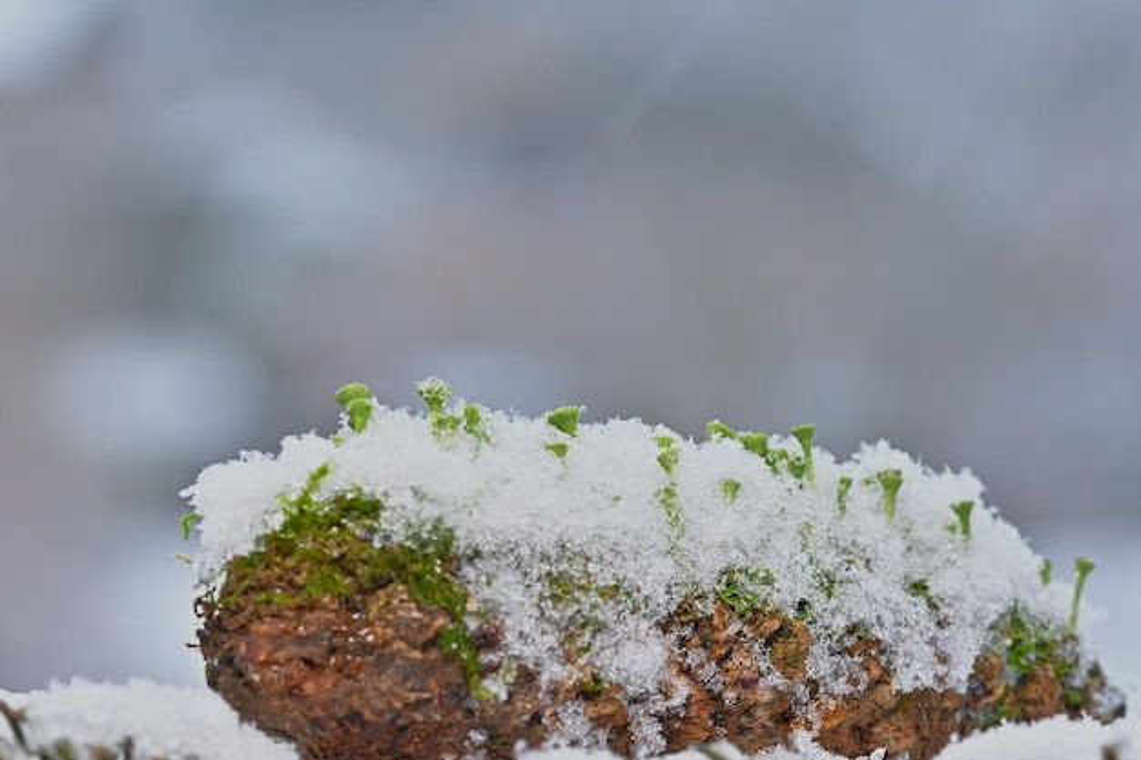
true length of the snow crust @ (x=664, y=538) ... 12.4 cm.
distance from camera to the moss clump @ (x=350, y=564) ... 22.5 cm.
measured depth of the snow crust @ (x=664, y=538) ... 24.2 cm.
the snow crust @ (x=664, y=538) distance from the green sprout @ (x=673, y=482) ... 0.9 cm.
